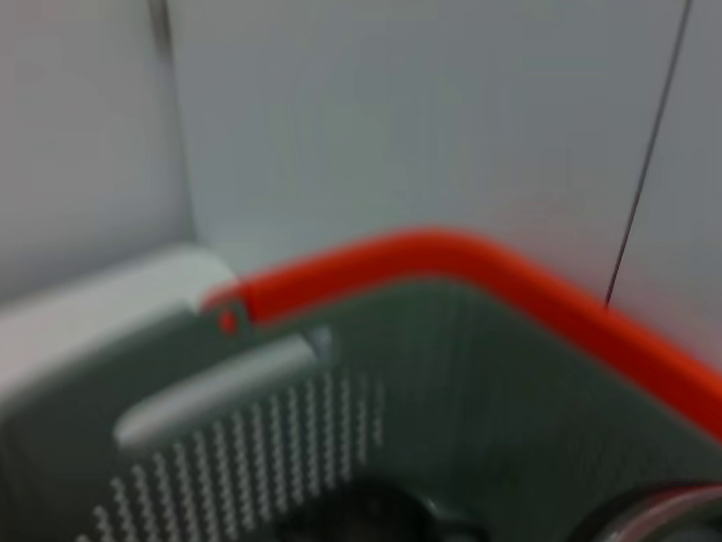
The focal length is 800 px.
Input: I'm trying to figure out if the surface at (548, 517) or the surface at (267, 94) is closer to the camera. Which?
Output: the surface at (548, 517)
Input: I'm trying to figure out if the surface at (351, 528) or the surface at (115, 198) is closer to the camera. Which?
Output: the surface at (351, 528)
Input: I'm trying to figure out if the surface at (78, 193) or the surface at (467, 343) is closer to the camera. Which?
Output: the surface at (467, 343)
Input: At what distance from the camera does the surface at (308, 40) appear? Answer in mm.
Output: 470 mm
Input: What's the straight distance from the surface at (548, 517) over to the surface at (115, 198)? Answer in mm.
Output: 440 mm
